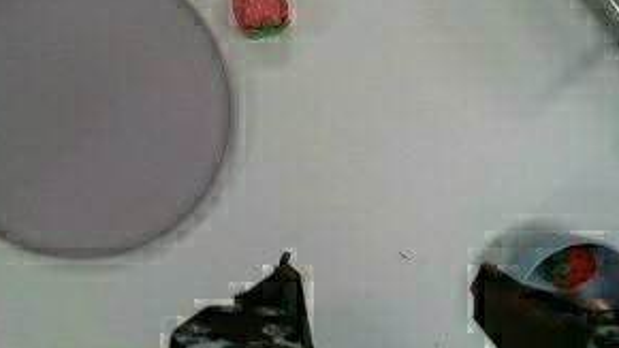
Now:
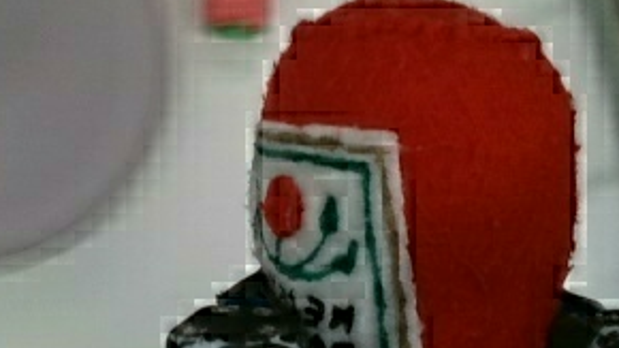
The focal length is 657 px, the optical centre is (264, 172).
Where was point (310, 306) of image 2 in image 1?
moved
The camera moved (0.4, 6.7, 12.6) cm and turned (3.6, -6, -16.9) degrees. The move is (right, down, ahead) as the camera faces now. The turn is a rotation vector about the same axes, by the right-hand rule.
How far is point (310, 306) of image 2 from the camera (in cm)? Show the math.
Match in image 1: it moved, so can't triangulate
Estimated depth ≈ 13.0 cm
